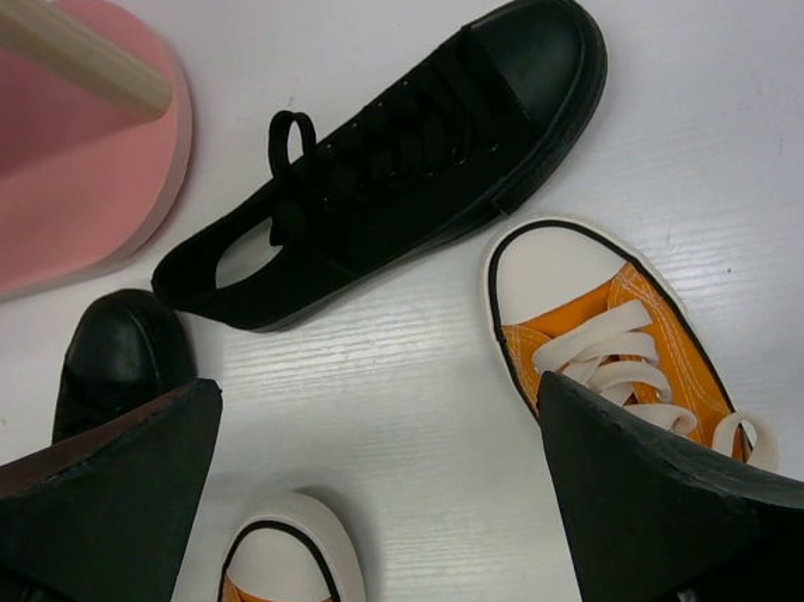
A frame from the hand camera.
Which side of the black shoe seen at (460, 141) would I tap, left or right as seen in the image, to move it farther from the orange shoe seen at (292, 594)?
left
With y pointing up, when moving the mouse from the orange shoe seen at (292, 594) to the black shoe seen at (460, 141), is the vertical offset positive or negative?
positive
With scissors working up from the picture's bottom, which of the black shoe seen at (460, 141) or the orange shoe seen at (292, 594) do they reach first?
the orange shoe
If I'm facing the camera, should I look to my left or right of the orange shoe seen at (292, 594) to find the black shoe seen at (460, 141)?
left
